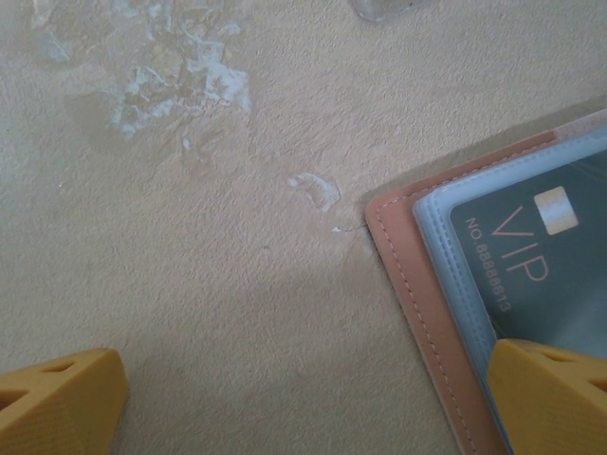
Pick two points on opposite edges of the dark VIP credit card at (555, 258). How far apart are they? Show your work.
True size ≈ 3.8 cm
Edge pixels: (526, 179), (578, 319)
Apparent size = √((578 − 526)² + (319 − 179)²) = 149 px
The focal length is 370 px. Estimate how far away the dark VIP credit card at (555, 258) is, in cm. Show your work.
Distance = focal length × true size / apparent size = 370 × 3.8 / 149 = 9.4 cm
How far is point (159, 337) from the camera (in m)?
0.100
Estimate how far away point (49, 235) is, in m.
0.103
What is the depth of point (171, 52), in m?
0.113
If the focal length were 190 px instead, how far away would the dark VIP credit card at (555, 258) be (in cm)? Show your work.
Distance = focal length × true size / apparent size = 190 × 3.8 / 149 = 4.8 cm
